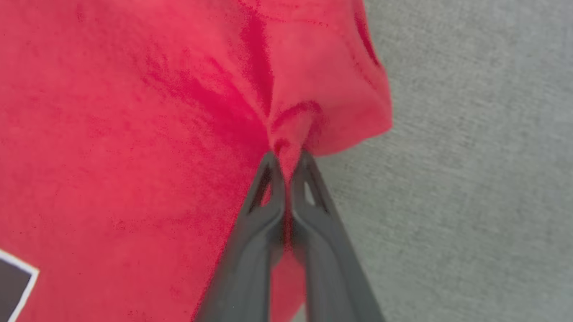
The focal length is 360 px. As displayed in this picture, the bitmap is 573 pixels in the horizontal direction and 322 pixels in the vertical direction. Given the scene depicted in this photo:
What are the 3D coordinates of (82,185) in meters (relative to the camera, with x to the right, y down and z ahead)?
(-0.080, 0.009, 0.136)

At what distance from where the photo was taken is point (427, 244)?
14.4 centimetres

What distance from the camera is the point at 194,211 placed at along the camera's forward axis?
0.139 meters

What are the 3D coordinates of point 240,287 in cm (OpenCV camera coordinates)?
(-0.8, 2.3, 6.5)

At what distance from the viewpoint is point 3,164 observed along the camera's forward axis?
13.3 centimetres

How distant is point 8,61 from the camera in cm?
13.2

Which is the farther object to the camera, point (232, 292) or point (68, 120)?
point (68, 120)

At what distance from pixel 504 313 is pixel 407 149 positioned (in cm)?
8.2

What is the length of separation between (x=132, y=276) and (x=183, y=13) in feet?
0.340

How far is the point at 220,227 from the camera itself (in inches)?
5.51

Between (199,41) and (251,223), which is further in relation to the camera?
(199,41)

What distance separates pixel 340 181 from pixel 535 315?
0.339ft

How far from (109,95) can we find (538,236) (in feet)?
0.606

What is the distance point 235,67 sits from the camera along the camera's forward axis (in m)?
0.125

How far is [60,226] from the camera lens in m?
0.136

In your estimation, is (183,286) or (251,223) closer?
(251,223)

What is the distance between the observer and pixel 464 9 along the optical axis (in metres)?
0.141

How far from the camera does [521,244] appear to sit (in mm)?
148

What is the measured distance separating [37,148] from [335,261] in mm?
127

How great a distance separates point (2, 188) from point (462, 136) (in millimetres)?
184

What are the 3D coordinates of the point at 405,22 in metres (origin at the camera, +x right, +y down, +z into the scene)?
(0.048, -0.056, 0.139)
